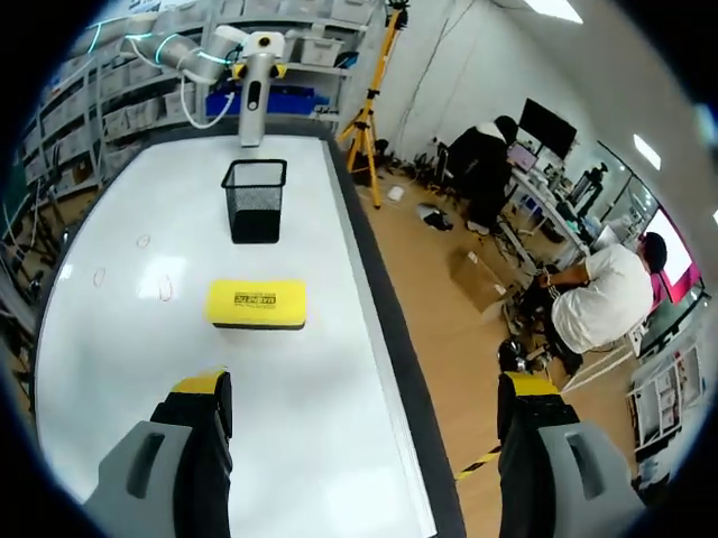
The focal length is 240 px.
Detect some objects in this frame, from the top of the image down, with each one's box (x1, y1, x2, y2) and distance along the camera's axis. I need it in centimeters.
- yellow tripod: [338, 2, 407, 208]; 156.0 cm
- blue storage bin: [205, 86, 330, 117]; 134.0 cm
- laptop: [508, 143, 538, 173]; 148.3 cm
- black mesh pen holder: [221, 159, 287, 244]; 23.8 cm
- white desk: [513, 169, 590, 268]; 124.1 cm
- cardboard box: [451, 251, 507, 318]; 137.8 cm
- yellow whiteboard eraser: [205, 280, 306, 330]; 22.2 cm

